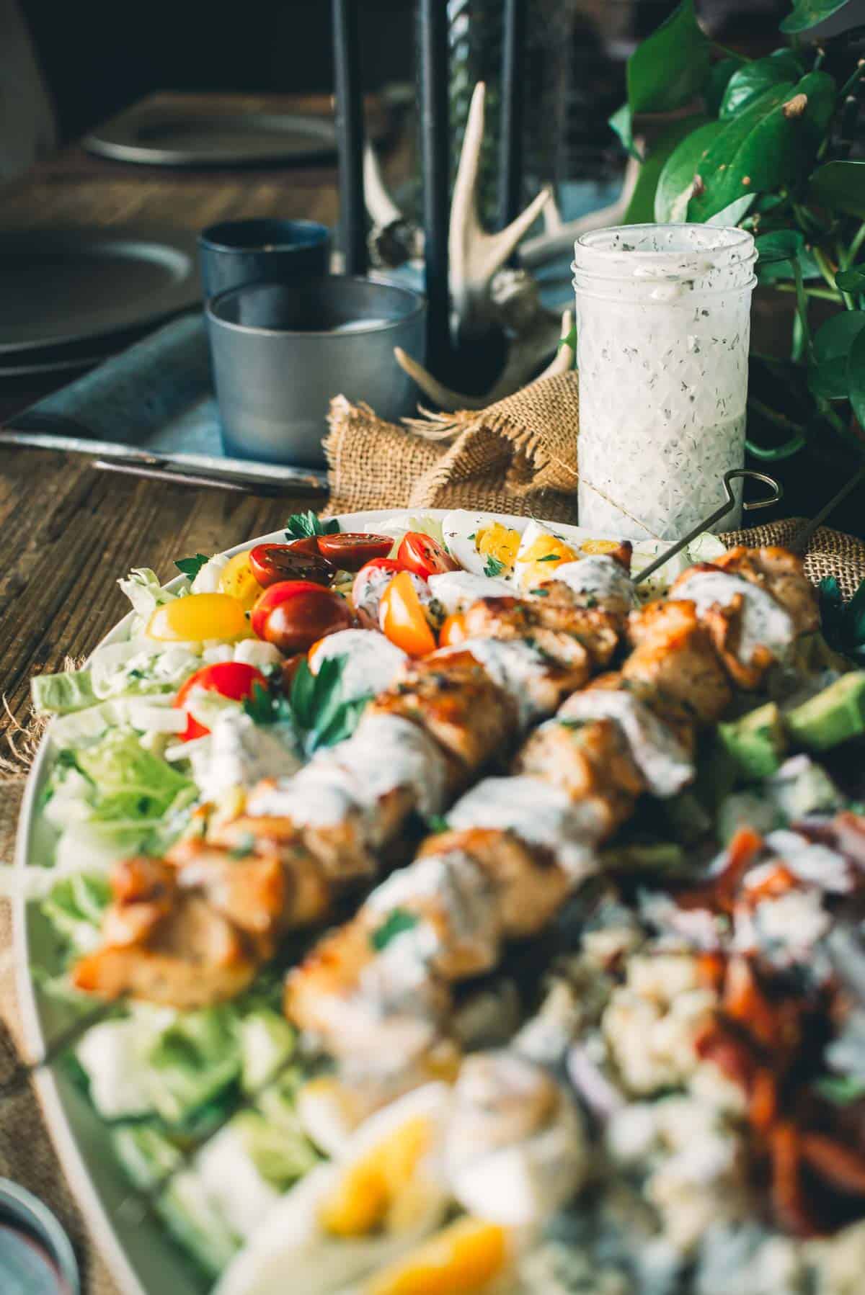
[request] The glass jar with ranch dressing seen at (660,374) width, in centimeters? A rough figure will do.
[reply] It's about 7 cm across.
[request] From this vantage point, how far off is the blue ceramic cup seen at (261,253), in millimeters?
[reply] Depth: 928 mm.
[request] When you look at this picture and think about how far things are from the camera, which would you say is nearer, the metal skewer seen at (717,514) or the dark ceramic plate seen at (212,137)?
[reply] The nearer one is the metal skewer.
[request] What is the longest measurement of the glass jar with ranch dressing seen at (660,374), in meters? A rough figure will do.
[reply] Estimated 0.13 m.
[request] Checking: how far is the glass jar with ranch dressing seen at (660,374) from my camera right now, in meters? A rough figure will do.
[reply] About 0.72 m from the camera.
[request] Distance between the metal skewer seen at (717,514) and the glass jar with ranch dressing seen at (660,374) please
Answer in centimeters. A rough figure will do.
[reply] Looks like 7 cm.
